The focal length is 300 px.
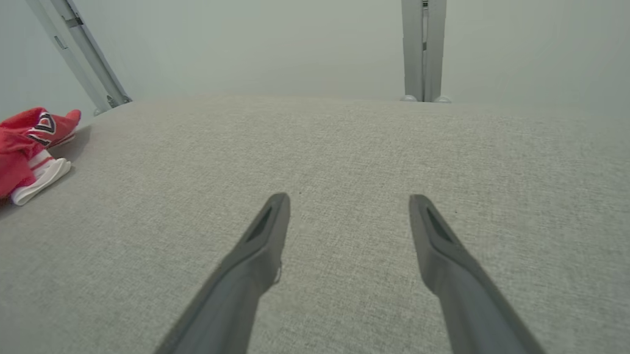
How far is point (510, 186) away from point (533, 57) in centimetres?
42.8

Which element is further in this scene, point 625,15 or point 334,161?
point 625,15

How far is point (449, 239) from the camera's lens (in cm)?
8.3

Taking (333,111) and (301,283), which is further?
(333,111)

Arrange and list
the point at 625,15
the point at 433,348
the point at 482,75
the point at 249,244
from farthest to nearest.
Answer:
the point at 482,75 > the point at 625,15 > the point at 433,348 > the point at 249,244

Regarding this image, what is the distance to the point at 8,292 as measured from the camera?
23.6 cm

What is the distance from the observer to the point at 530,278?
14.8 centimetres

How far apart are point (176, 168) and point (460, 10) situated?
0.51 m

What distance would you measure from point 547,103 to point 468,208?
1.590 ft

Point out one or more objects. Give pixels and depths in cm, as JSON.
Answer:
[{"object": "garment", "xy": [2, 157], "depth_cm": 31.5}]

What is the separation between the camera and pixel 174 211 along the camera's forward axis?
0.26 m

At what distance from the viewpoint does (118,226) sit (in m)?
0.26

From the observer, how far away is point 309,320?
0.16 m

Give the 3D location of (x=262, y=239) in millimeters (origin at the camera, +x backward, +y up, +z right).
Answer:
(-89, -18, -15)

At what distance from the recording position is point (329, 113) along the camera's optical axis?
1.166 feet

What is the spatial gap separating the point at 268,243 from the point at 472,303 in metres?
0.06

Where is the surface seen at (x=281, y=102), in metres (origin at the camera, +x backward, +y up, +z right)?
(-0.417, 0.102, -0.045)

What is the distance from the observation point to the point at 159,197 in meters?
0.28
